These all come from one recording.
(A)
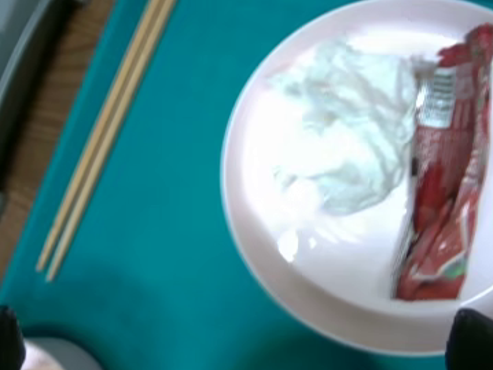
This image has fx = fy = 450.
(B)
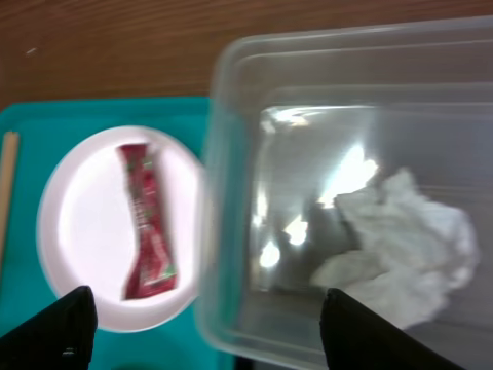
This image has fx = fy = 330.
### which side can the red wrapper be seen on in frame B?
left

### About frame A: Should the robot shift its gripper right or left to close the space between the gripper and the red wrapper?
right

